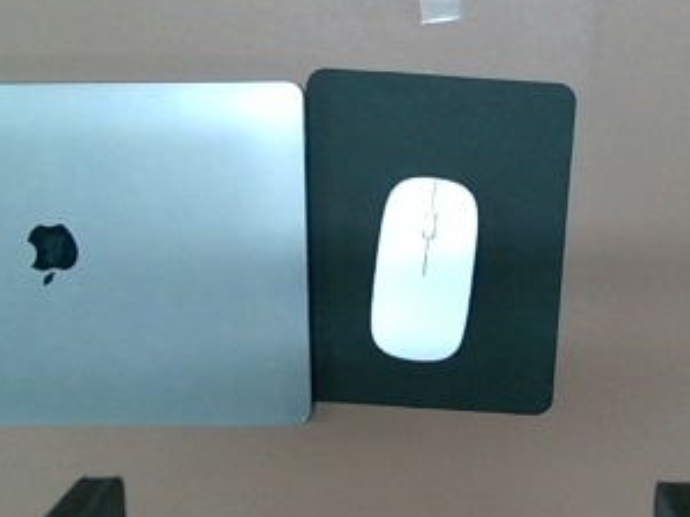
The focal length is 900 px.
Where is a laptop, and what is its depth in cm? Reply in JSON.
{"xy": [38, 252], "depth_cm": 53.4}
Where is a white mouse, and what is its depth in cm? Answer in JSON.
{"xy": [428, 225], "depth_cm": 53.2}
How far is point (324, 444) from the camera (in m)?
0.560
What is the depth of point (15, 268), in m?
0.535
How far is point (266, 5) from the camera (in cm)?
53.3
